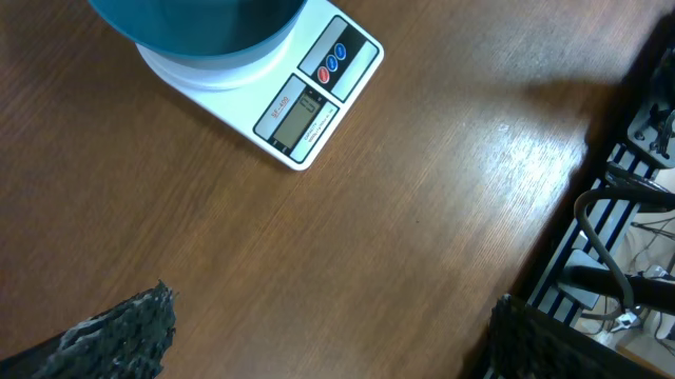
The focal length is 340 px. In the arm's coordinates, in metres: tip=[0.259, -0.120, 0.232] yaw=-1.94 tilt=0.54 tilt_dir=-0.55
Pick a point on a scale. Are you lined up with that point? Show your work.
Scale: at (306, 105)
Going straight down, the gripper lands at: (310, 241)
Error right in the picture ~ -0.007 m
Error up in the picture ~ 0.130 m
Picture right, in the arm's axes = (cos(yaw), sin(yaw)) = (cos(-1.94), sin(-1.94)) = (-0.361, -0.933)
Picture up, in the arm's axes = (-sin(yaw), cos(yaw)) = (0.933, -0.361)
Move = error right * picture right + error up * picture up = -0.007 * (-0.361, -0.933) + 0.130 * (0.933, -0.361) = (0.124, -0.040) m
Goal = tip + move = (0.259, -0.120) + (0.124, -0.040) = (0.383, -0.160) m
Length of the move = sqrt(0.124**2 + (-0.040)**2) = 0.130 m
Lined up (within 0.02 m)? 0.130 >= 0.02, so no
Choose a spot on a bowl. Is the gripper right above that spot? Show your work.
Bowl: at (200, 21)
Going straight down, the gripper lands at: (310, 241)
Error right in the picture ~ -0.099 m
Error up in the picture ~ 0.193 m
Picture right, in the arm's axes = (cos(yaw), sin(yaw)) = (cos(-1.94), sin(-1.94)) = (-0.361, -0.933)
Picture up, in the arm's axes = (-sin(yaw), cos(yaw)) = (0.933, -0.361)
Move = error right * picture right + error up * picture up = -0.099 * (-0.361, -0.933) + 0.193 * (0.933, -0.361) = (0.216, 0.023) m
Goal = tip + move = (0.259, -0.120) + (0.216, 0.023) = (0.475, -0.097) m
Length of the move = sqrt(0.216**2 + 0.023**2) = 0.217 m
Lined up (within 0.02 m)? 0.217 >= 0.02, so no
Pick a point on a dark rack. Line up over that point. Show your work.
Dark rack: at (622, 211)
Going straight down, the gripper lands at: (310, 241)
Error right in the picture ~ 0.336 m
Error up in the picture ~ 0.033 m
Picture right, in the arm's axes = (cos(yaw), sin(yaw)) = (cos(-1.94), sin(-1.94)) = (-0.361, -0.933)
Picture up, in the arm's axes = (-sin(yaw), cos(yaw)) = (0.933, -0.361)
Move = error right * picture right + error up * picture up = 0.336 * (-0.361, -0.933) + 0.033 * (0.933, -0.361) = (-0.091, -0.325) m
Goal = tip + move = (0.259, -0.120) + (-0.091, -0.325) = (0.168, -0.445) m
Length of the move = sqrt((-0.091)**2 + (-0.325)**2) = 0.337 m
Lined up already (within 0.02 m)? 0.337 >= 0.02, so no
